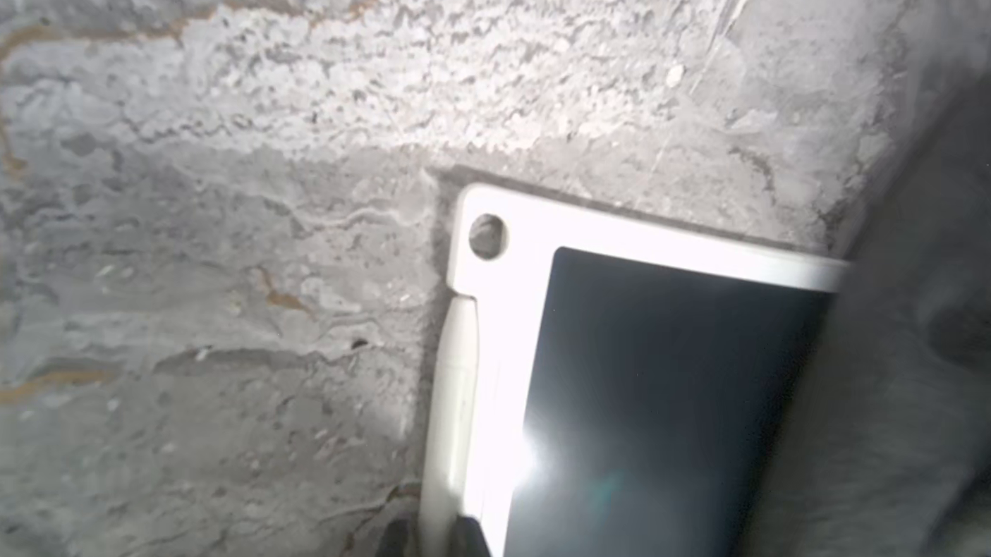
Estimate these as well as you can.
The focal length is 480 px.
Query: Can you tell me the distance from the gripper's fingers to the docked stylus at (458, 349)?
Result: 0.042 meters.
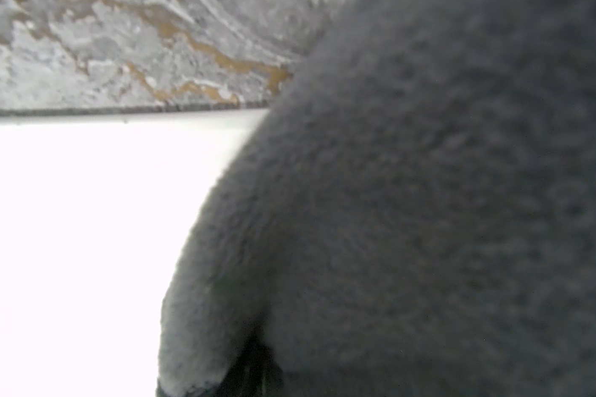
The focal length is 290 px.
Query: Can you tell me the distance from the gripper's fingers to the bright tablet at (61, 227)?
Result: 0.098 meters.
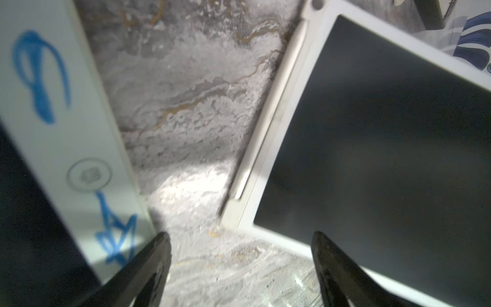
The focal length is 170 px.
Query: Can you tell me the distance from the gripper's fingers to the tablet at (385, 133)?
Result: 0.119 meters.
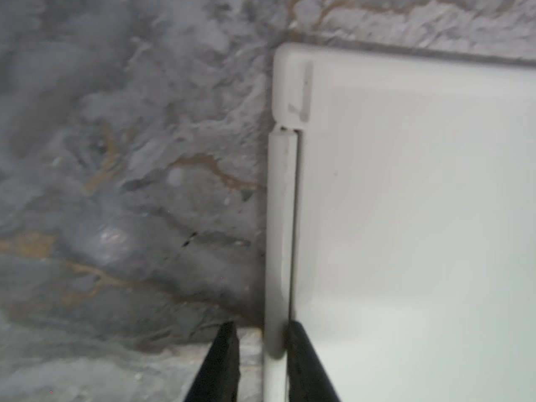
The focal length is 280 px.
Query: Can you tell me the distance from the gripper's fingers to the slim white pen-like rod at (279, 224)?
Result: 0.038 meters.
